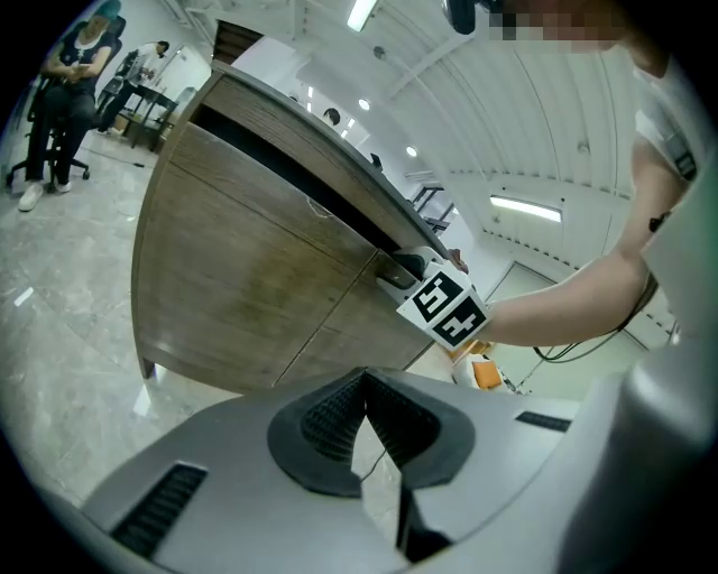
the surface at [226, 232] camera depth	20 cm.
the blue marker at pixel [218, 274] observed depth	Not found.
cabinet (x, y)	[258, 280]
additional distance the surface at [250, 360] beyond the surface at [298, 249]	8 cm.
